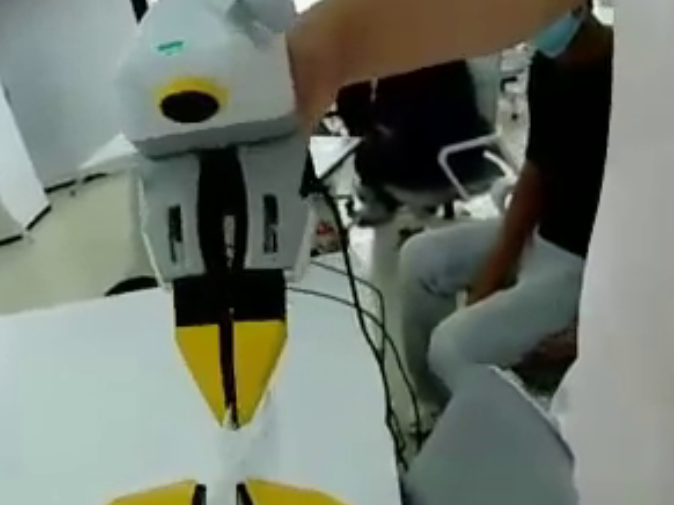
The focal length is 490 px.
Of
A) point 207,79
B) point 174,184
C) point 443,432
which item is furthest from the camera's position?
point 443,432

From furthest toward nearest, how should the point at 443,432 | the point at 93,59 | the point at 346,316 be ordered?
the point at 93,59 → the point at 346,316 → the point at 443,432

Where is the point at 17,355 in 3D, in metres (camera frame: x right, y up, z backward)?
(-0.588, -0.200, -0.761)

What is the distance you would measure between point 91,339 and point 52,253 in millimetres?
2951

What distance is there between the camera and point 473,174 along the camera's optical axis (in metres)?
1.869

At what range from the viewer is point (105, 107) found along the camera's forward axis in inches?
167.53

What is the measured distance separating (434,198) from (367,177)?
1.361 feet

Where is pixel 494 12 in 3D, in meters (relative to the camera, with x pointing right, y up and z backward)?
(0.116, 0.159, -0.296)

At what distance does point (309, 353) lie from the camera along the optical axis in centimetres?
67.0

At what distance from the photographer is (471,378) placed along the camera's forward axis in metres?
0.406

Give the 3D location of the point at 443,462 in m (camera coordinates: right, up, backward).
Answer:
(0.106, -0.187, -0.414)

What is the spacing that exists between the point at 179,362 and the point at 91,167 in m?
1.855

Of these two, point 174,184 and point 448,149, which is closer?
point 174,184

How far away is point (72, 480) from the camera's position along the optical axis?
1.637 ft

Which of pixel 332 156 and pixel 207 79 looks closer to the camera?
pixel 207 79

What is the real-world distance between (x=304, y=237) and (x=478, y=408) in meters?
0.259

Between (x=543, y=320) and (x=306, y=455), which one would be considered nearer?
(x=306, y=455)

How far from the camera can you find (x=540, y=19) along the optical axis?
1.026ft

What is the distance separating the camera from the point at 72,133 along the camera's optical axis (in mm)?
4327

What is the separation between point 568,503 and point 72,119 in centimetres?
509.2

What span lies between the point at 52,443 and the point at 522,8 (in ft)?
2.397

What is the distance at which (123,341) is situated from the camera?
2.499ft

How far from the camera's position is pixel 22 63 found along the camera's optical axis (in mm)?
3946
